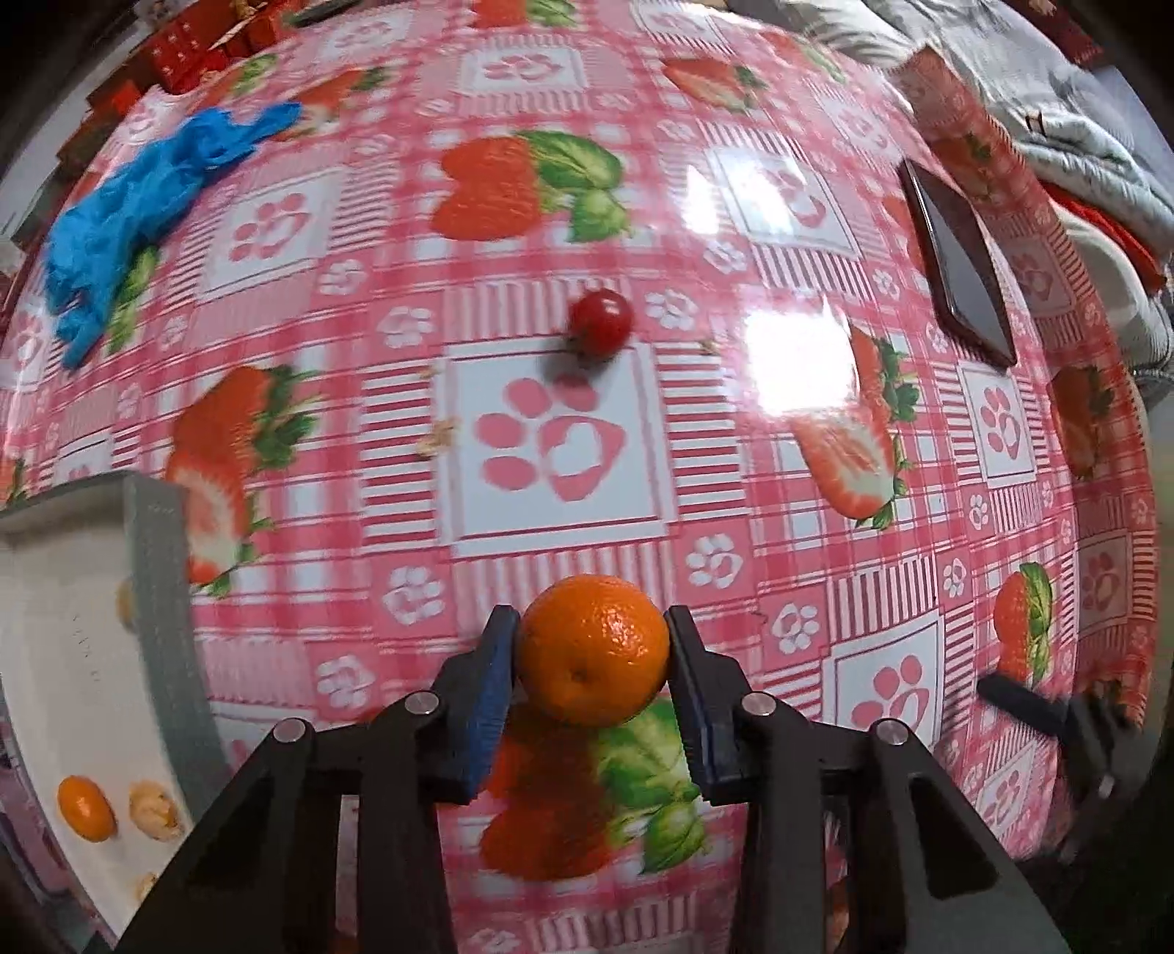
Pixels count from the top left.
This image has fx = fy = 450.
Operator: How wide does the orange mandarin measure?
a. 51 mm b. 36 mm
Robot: b. 36 mm
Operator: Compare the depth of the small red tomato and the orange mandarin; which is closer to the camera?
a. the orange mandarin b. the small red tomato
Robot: a. the orange mandarin
